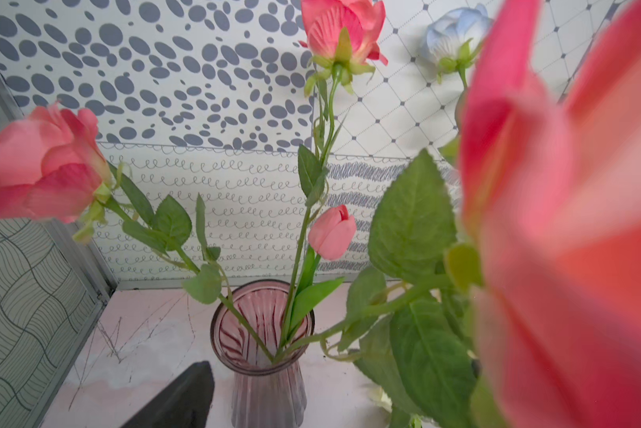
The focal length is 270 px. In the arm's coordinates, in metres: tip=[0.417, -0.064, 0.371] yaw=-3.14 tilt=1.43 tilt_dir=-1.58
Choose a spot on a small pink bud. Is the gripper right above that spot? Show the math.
Small pink bud: at (332, 233)
Going straight down, the gripper lands: below the picture
Gap right in the picture ~ 0.000 m
Gap up in the picture ~ 0.132 m
Picture right, in the arm's axes = (cos(yaw), sin(yaw)) = (cos(-3.14), sin(-3.14)) = (-1.000, -0.002)
Picture up, in the arm's axes = (-sin(yaw), cos(yaw)) = (0.002, -1.000)
Move = gap right * picture right + gap up * picture up = 0.000 * (-1.000, -0.002) + 0.132 * (0.002, -1.000) = (0.000, -0.132) m
Target = tip + move = (0.417, -0.064) + (0.000, -0.132) = (0.417, -0.196) m
Length of the move = sqrt(0.000**2 + (-0.132)**2) = 0.132 m
Lined up (within 0.02 m)? 0.132 >= 0.02, so no
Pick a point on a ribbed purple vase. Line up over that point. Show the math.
Ribbed purple vase: at (267, 389)
Going straight down, the gripper lands: below the picture
Gap right in the picture ~ -0.055 m
Gap up in the picture ~ 0.086 m
Picture right, in the arm's axes = (cos(yaw), sin(yaw)) = (cos(-3.14), sin(-3.14)) = (-1.000, -0.002)
Picture up, in the arm's axes = (-sin(yaw), cos(yaw)) = (0.002, -1.000)
Move = gap right * picture right + gap up * picture up = -0.055 * (-1.000, -0.002) + 0.086 * (0.002, -1.000) = (0.055, -0.086) m
Target = tip + move = (0.417, -0.064) + (0.055, -0.086) = (0.472, -0.150) m
Length of the move = sqrt(0.055**2 + (-0.086)**2) = 0.102 m
Lined up already (within 0.02 m)? 0.102 >= 0.02, so no
